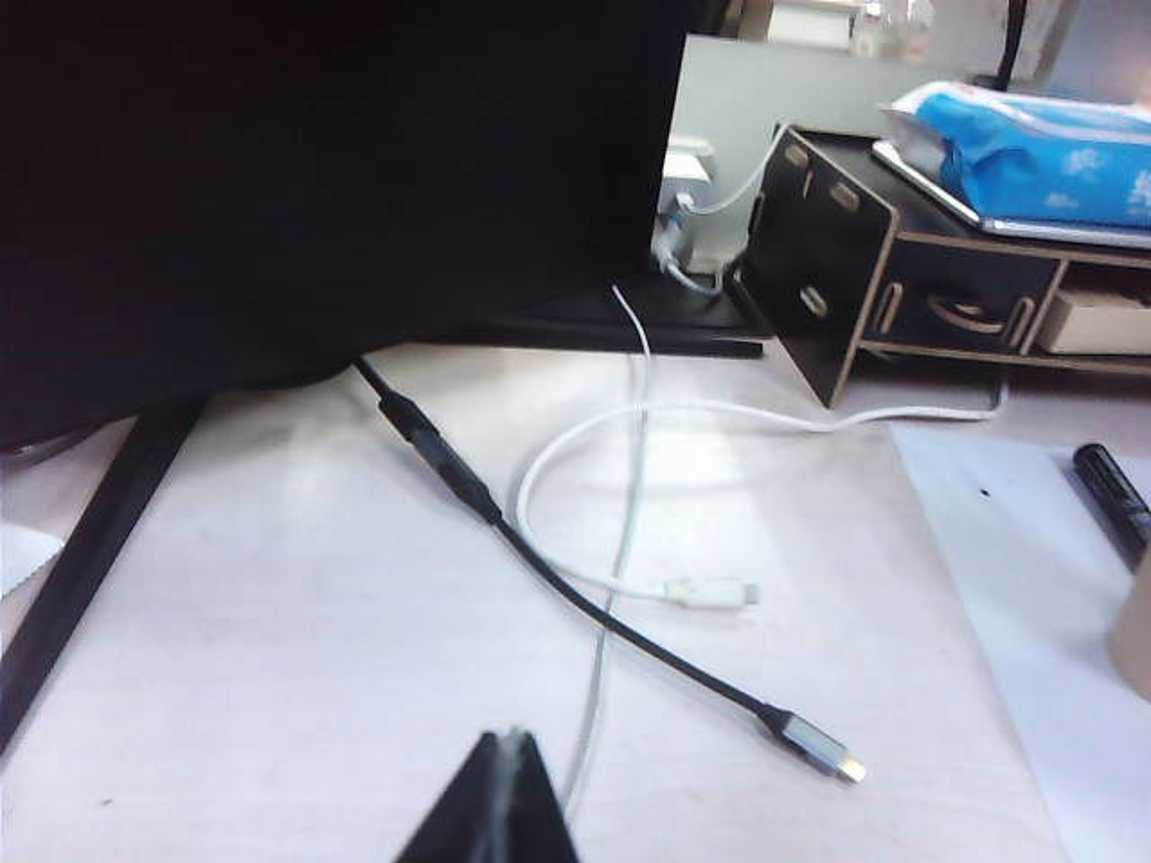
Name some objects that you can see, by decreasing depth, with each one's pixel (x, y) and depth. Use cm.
- white power adapter: [671, 243]; 61.7 cm
- white power adapter: [684, 173]; 56.7 cm
- white box: [1079, 320]; 48.2 cm
- black desk organizer: [844, 258]; 47.5 cm
- blue wet wipes pack: [1009, 157]; 43.2 cm
- black marker: [1121, 515]; 41.6 cm
- white paper sheet: [1042, 587]; 37.3 cm
- white usb cable: [689, 592]; 33.2 cm
- white paper sheet: [24, 551]; 30.3 cm
- black monitor: [200, 196]; 29.3 cm
- black usb-c cable: [790, 729]; 27.9 cm

